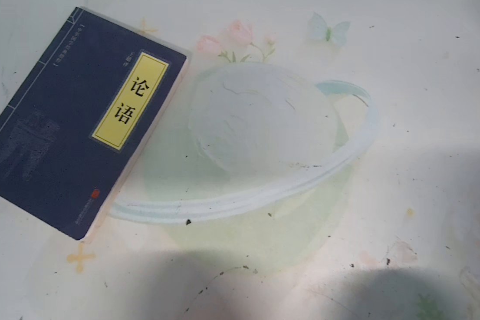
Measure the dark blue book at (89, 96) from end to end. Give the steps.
Physical span: about 18.2 cm
Endpoints: (24, 209), (129, 28)
Apparent span = sqrt((129 - 24)^2 + (209 - 28)^2) = 209 px
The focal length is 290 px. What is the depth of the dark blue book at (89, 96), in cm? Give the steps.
Depth = focal length * physical span / apparent span = 290 * 18.2 / 209 = 25.3 cm
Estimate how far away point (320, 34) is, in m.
0.305
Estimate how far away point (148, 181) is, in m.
0.263
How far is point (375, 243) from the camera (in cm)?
25.7
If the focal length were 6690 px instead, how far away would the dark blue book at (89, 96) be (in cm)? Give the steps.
Depth = focal length * physical span / apparent span = 6690 * 18.2 / 209 = 582.6 cm
